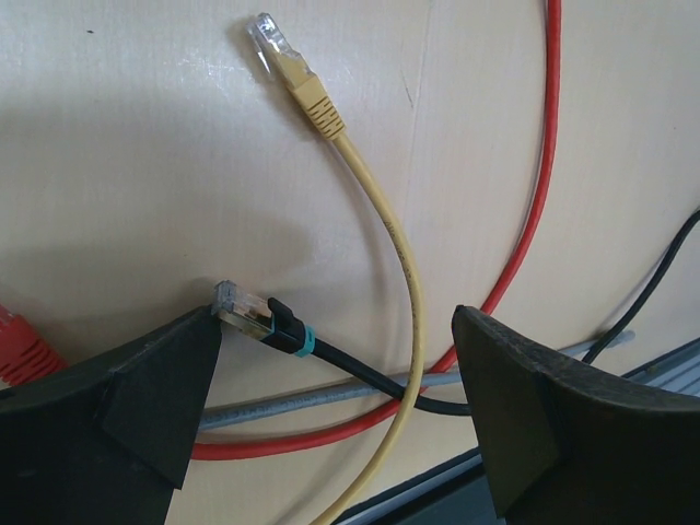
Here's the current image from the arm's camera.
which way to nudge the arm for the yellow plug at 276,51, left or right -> left
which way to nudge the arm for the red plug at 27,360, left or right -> left
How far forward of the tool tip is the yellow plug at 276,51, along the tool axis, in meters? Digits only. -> 0.056
